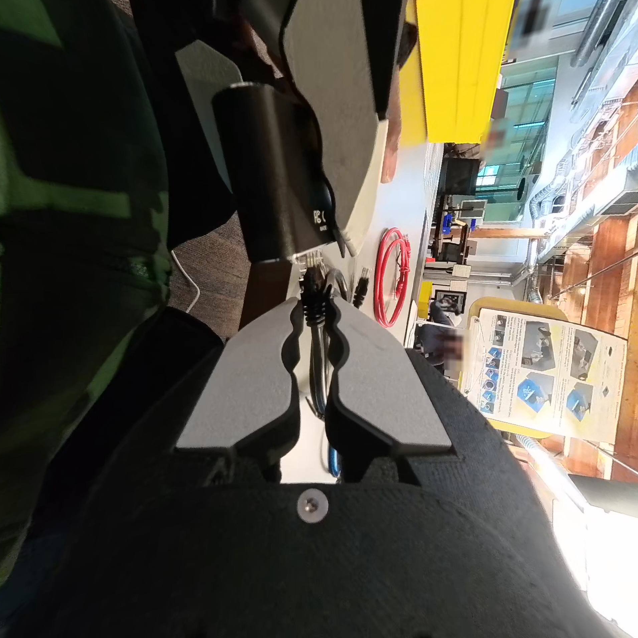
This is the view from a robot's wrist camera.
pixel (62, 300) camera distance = 14 centimeters
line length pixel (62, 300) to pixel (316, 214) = 14 centimeters
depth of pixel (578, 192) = 500 centimeters
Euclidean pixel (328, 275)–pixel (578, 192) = 719 centimeters
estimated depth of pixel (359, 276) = 29 centimeters
